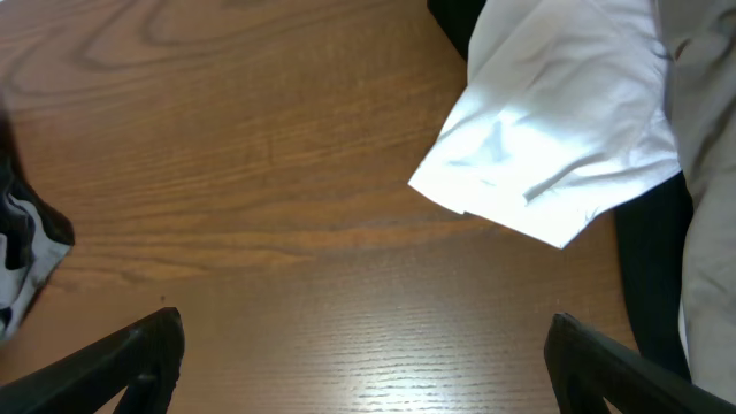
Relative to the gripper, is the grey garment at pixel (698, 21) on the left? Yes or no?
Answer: no
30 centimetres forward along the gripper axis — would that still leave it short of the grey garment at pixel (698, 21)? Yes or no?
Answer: no
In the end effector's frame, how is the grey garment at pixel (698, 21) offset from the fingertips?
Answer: right: 18.2 centimetres; up: 7.9 centimetres; forward: 15.6 centimetres
